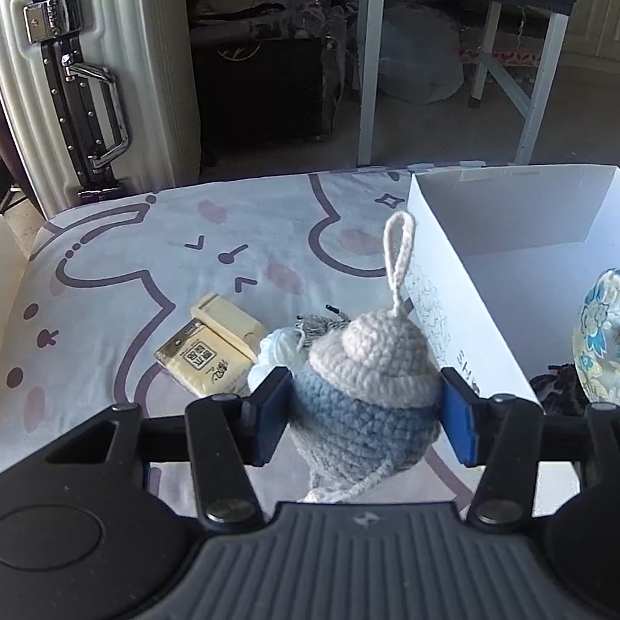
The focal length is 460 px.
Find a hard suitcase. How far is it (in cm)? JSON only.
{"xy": [82, 9], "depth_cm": 38.4}
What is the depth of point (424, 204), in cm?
37.9
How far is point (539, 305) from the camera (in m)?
0.46
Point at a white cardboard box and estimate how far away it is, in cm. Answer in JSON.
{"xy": [510, 246], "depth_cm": 51.1}
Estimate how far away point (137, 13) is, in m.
0.41
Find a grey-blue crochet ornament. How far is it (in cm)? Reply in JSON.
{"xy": [367, 390], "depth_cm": 12.4}
